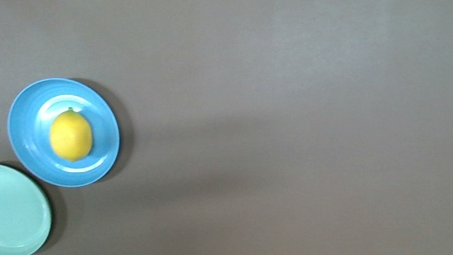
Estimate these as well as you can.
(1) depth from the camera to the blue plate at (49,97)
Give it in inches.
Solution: 21.9 inches
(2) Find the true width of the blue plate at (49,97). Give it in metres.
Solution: 0.198 metres
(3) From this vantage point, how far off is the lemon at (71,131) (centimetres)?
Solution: 52.4 centimetres
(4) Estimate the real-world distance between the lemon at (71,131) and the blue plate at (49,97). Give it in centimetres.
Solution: 9.3 centimetres
